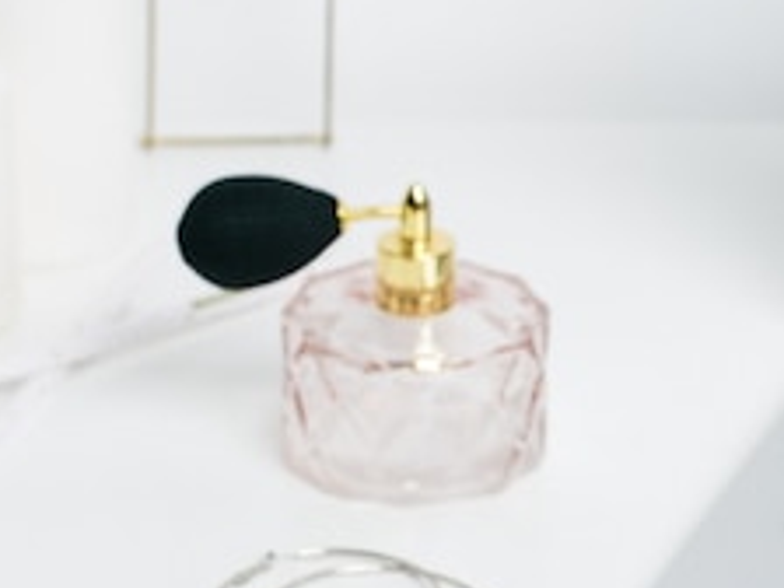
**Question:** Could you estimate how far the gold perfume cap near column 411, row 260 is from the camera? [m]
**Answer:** 1.30 m

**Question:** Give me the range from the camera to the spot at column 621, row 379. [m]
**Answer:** 1.38 m

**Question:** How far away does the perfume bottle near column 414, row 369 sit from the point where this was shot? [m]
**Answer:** 1.30 m

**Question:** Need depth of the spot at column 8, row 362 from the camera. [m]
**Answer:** 1.35 m

